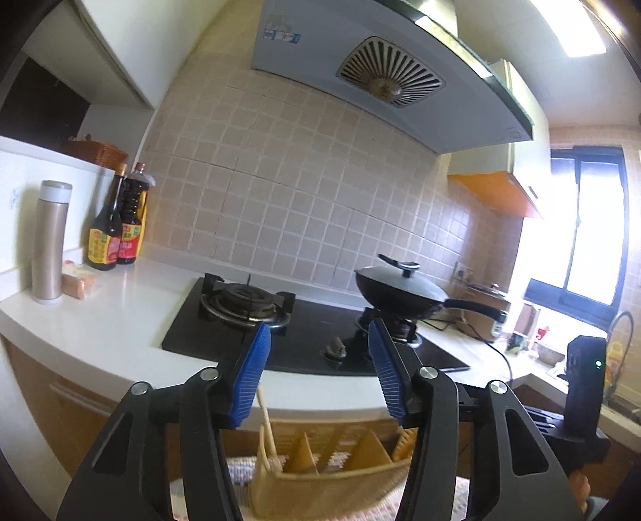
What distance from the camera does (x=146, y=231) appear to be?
0.67 m

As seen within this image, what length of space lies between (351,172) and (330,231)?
23.4 centimetres

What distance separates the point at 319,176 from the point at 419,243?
0.53 m

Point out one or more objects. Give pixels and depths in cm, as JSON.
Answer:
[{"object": "holder", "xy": [320, 477], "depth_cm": 15.0}]

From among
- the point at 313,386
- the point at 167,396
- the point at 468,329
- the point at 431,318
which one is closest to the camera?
the point at 167,396

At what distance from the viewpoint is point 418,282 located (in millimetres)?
669

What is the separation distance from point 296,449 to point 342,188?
0.81m

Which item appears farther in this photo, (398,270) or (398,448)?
(398,270)

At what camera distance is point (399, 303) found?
1.955 ft

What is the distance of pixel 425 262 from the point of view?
3.454ft

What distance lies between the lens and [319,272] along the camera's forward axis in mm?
897

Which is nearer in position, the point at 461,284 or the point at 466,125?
the point at 466,125

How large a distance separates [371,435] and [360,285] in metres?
0.47

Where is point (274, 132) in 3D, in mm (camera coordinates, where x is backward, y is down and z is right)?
(-742, -456, -156)

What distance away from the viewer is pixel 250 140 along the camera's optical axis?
0.72 metres

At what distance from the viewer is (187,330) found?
367 mm

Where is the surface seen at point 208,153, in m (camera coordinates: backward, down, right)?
(-0.688, -0.369, -0.369)

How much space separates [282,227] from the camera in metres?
0.82
